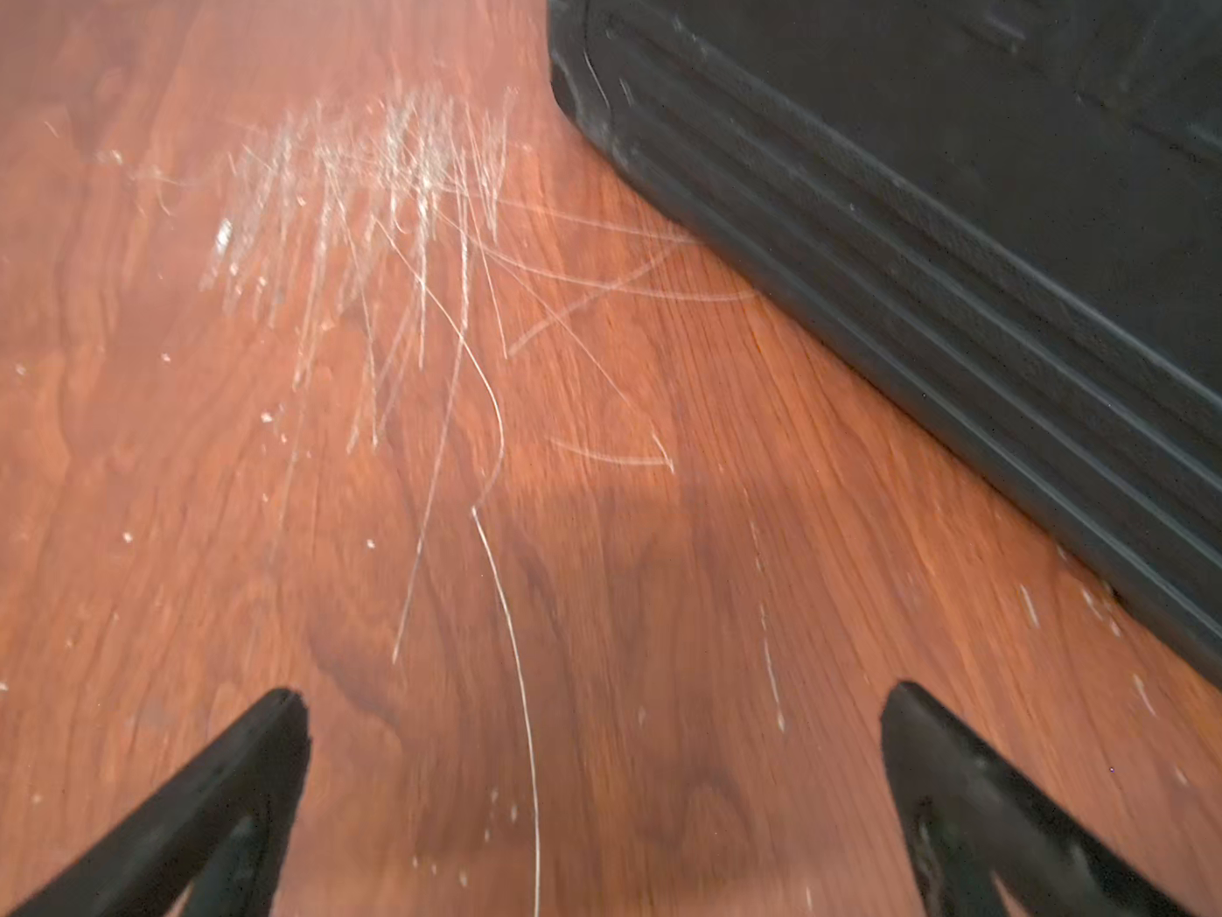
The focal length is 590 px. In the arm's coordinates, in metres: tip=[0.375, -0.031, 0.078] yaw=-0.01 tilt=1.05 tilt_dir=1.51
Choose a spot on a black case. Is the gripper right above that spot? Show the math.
Black case: at (1058, 126)
Going straight down, the gripper lands at: (580, 751)
Error right in the picture ≈ 0.098 m
Error up in the picture ≈ 0.107 m
Picture right, in the arm's axes = (cos(yaw), sin(yaw)) = (cos(-0.01), sin(-0.01)) = (1.000, -0.010)
Picture up, in the arm's axes = (-sin(yaw), cos(yaw)) = (0.010, 1.000)
Move = error right × picture right + error up × picture up = 0.098 × (1.000, -0.010) + 0.107 × (0.010, 1.000) = (0.099, 0.106) m
New position = tip + move = (0.375, -0.031) + (0.099, 0.106) = (0.474, 0.075) m
Length of the move = √(0.099² + 0.106²) = 0.145 m
Lined up (within 0.02 m)? 0.145 ≥ 0.02, so no
